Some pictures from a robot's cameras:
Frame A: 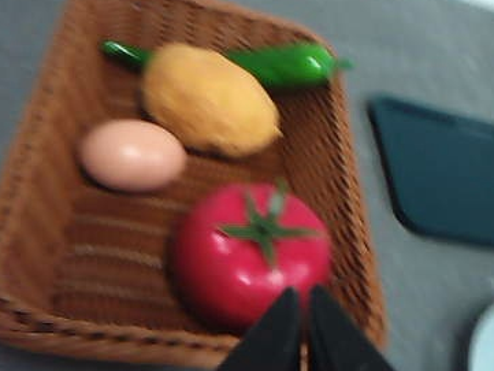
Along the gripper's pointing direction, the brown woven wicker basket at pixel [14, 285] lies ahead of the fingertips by 128 mm.
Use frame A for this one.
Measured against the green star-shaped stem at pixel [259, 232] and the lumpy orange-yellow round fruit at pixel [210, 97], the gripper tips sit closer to the green star-shaped stem.
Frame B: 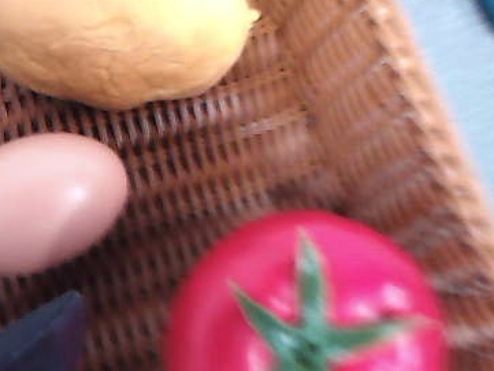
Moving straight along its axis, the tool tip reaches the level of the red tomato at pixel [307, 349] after 31 mm.
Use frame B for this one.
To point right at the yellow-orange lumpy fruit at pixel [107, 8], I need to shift 65 mm to the left and 45 mm up.
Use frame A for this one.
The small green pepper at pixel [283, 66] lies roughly 339 mm from the fingertips.
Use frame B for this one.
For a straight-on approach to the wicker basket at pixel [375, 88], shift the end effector 24 mm to the right and 16 mm up.
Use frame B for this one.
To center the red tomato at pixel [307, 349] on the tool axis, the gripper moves 0 mm to the left and 35 mm down.
